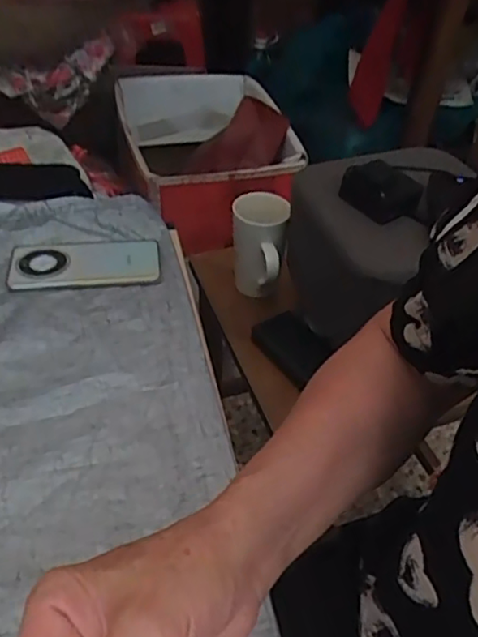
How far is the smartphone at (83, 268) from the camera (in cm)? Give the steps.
Opposite edges: (8, 269), (159, 262)
True size across the line of sight ~ 17.2 cm
Size in pixels = sqrt((159 - 8)**2 + (269 - 262)**2) = 151 px
Focal length ~ 610 px
Distance from the camera = focal length * true size / size in pixels = 610 * 17.2 / 151 = 69.5 cm
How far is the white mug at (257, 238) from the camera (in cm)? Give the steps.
Opposite edges: (260, 191), (260, 297)
True size across the line of sight ~ 15.7 cm
Size in pixels = 297 - 191 = 106 px
Distance from the camera = focal length * true size / size in pixels = 610 * 15.7 / 106 = 90.3 cm
